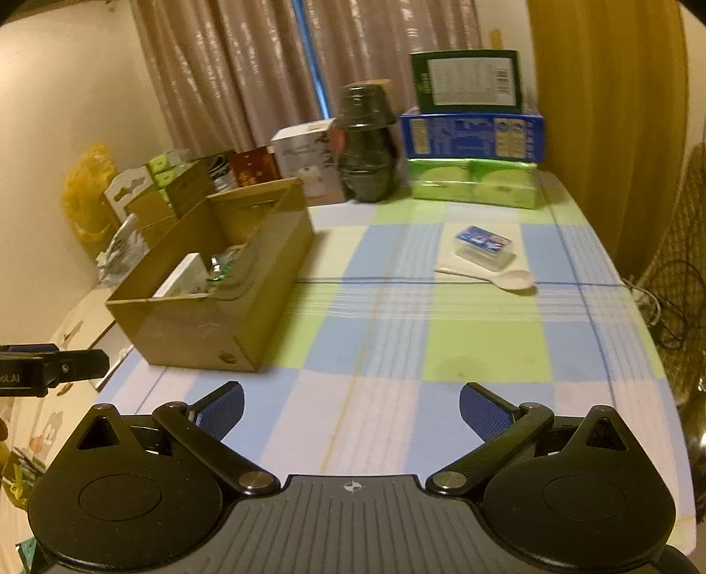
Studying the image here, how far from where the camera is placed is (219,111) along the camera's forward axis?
151.2 cm

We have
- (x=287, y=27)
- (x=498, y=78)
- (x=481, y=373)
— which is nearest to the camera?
(x=481, y=373)

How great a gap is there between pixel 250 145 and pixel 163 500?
1.898 meters

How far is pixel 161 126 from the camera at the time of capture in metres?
1.637

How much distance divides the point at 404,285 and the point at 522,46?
731 millimetres

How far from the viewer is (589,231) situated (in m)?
0.485

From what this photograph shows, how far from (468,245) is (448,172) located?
0.704ft

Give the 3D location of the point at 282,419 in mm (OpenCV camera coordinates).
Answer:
(-77, 125, 344)

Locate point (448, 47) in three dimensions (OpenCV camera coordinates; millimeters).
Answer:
(442, -1183, 1120)

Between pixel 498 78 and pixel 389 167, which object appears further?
pixel 389 167

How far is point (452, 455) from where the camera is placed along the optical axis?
277 mm

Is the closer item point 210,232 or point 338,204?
point 210,232

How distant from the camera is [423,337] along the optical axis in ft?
1.309

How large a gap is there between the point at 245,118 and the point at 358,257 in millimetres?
1480

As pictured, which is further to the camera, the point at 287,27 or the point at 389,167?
the point at 287,27

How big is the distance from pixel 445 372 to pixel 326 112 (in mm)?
1554

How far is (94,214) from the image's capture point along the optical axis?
120.5 centimetres

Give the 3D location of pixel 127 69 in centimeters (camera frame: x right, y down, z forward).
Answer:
(-139.2, -147.1, 128.6)

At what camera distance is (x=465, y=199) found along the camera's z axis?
62.4cm

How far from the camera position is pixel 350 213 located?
27.12 inches

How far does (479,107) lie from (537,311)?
1.263 ft

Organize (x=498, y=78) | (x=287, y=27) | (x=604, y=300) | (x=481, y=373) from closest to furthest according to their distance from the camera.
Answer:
(x=481, y=373) → (x=604, y=300) → (x=498, y=78) → (x=287, y=27)

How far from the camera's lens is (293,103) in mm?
1457
